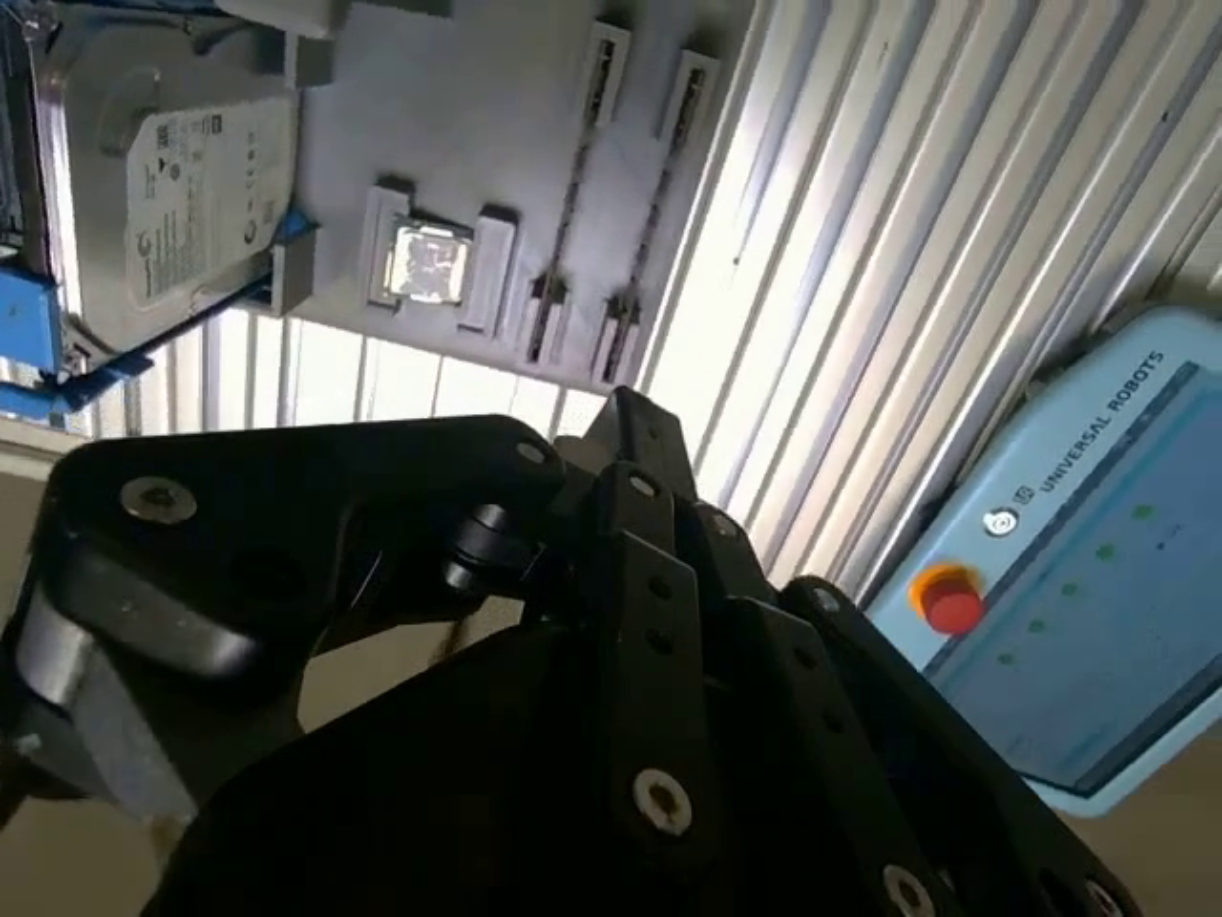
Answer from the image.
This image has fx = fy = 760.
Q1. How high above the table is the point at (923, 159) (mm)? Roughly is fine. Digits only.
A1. 0

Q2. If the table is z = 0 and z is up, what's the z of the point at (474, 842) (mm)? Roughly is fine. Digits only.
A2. 310

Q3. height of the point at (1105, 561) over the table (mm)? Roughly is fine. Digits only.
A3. 33

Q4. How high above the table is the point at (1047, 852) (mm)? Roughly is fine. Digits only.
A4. 300

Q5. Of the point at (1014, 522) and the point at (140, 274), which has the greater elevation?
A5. point at (140, 274)

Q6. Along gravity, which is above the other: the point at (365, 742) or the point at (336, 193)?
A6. point at (365, 742)

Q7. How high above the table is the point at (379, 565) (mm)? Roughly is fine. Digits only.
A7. 271

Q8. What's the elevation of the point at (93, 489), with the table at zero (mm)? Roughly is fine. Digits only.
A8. 288

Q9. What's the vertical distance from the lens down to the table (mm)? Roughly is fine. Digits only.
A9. 348

